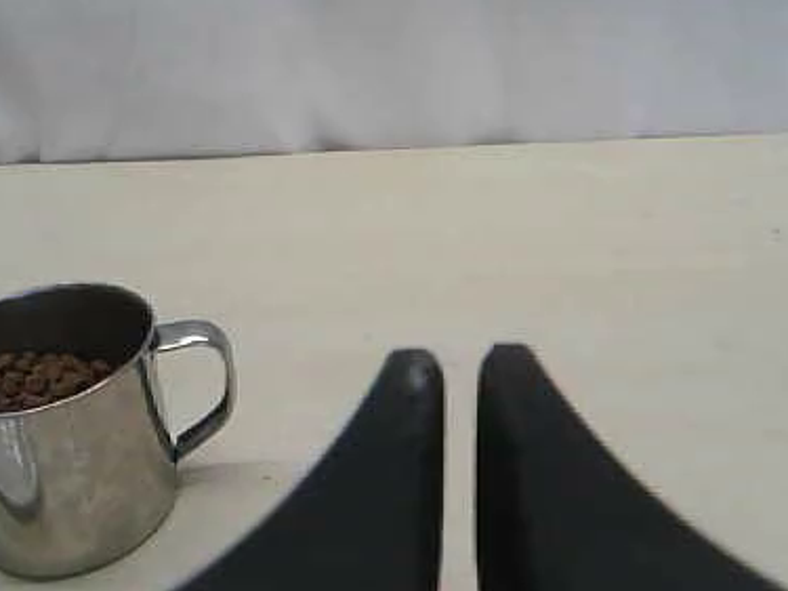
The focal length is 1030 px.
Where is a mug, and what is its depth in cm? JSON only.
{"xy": [70, 480], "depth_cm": 36.0}
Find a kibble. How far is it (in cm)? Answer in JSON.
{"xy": [28, 379], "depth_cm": 40.3}
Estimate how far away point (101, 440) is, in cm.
36.2
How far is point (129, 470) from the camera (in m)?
0.373
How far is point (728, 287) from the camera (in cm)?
55.1
